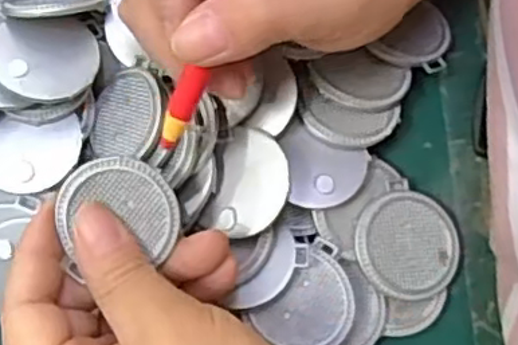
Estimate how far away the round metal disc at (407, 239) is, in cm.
28.5
